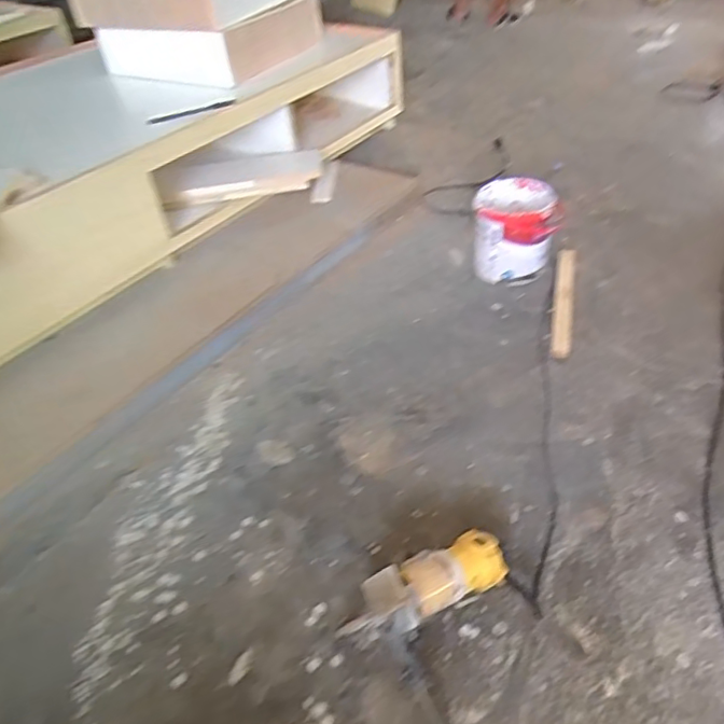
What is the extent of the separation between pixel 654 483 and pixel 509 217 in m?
0.636

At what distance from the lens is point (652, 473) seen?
0.994 meters

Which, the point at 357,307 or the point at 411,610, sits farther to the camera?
the point at 357,307

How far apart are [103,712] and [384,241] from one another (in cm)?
113.9

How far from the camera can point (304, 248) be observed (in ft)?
4.964

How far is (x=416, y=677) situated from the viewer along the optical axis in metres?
0.798

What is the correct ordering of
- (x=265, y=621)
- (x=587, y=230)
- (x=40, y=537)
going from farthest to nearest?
(x=587, y=230) → (x=40, y=537) → (x=265, y=621)

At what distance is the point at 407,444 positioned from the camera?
3.557 ft

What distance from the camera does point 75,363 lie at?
1276mm

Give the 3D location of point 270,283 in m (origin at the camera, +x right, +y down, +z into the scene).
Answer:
(-0.214, -0.185, 1.440)

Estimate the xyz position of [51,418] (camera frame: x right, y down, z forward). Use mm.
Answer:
(-600, 109, 1201)

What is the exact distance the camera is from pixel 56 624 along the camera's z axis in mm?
908

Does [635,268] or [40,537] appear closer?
[40,537]

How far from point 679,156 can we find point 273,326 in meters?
1.321

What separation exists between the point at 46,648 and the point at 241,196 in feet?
3.438

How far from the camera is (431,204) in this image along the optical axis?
5.514 ft

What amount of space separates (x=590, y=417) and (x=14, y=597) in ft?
3.241

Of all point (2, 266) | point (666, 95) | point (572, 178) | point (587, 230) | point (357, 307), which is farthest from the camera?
point (666, 95)

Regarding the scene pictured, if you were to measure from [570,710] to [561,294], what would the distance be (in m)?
0.852

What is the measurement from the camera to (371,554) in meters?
0.945

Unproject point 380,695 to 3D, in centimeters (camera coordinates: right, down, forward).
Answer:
(2.5, 43.3, 79.4)

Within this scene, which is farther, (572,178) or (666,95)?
(666,95)

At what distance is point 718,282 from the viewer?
1.336 meters
